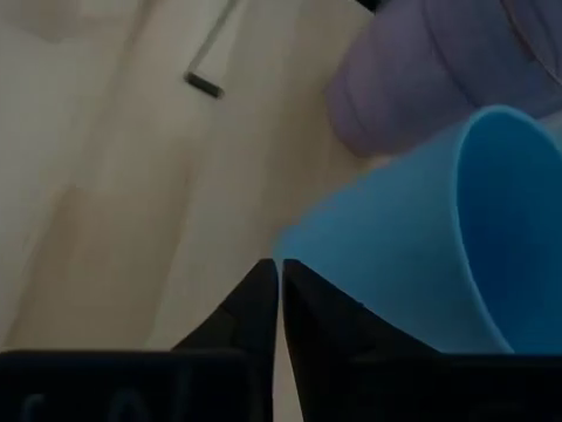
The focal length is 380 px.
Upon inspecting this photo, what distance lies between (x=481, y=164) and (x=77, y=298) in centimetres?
26.0

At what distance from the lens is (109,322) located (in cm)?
26.9

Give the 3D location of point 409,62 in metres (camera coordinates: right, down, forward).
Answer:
(0.061, -0.071, 0.188)

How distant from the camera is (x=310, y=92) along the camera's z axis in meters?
0.23

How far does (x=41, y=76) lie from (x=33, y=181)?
0.09 meters

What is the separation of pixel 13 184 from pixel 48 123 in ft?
0.18

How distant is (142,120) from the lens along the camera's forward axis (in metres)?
0.32

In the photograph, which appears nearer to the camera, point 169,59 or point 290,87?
point 290,87

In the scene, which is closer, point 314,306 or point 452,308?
point 314,306

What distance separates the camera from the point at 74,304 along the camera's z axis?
0.26 meters

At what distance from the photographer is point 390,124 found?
0.21m

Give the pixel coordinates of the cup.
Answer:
(456, 235)

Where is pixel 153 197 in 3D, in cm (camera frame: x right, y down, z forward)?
(-10.7, -1.1, 31.1)

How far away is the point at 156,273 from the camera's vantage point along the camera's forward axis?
297 millimetres

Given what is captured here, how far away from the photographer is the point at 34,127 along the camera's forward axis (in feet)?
0.88

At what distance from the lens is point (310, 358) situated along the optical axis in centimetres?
7.7

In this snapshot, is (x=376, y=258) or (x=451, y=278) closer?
(x=451, y=278)

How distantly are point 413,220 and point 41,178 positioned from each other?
0.26 m
